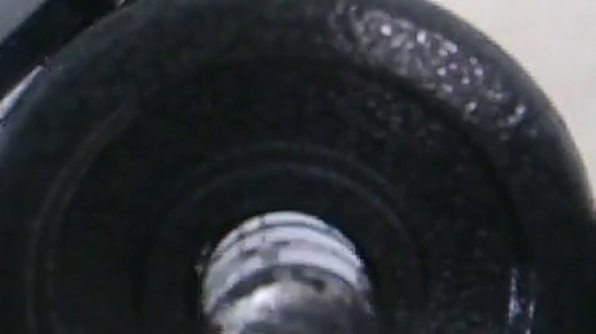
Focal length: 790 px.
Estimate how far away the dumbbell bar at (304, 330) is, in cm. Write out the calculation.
Actual size ≈ 1.8 cm
Opposite edges: (205, 328), (381, 333)
Size in pixels = sqrt((381 - 205)^2 + (333 - 328)^2) = 176 px
Distance from the camera = focal length * actual size / size in pixels = 790 * 1.8 / 176 = 8.1 cm
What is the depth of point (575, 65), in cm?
46.6
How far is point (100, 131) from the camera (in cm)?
9.2
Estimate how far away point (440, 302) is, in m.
0.096
